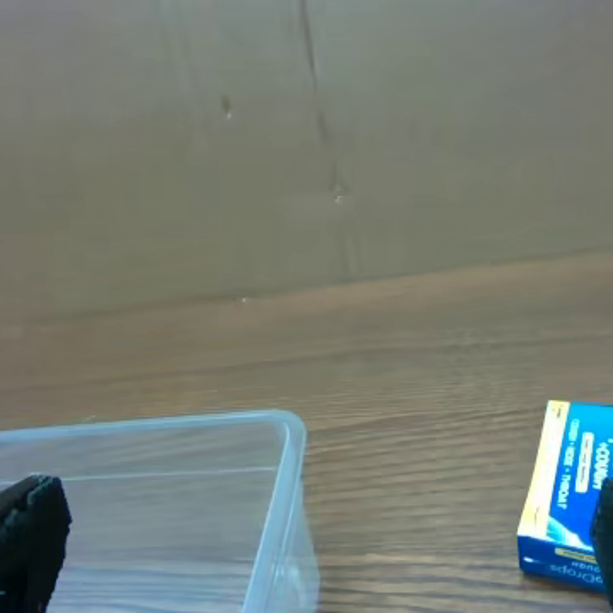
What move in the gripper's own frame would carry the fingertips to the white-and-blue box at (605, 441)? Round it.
right 15 centimeters, down 12 centimeters and forward 17 centimeters
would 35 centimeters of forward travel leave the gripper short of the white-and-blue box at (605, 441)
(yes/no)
no
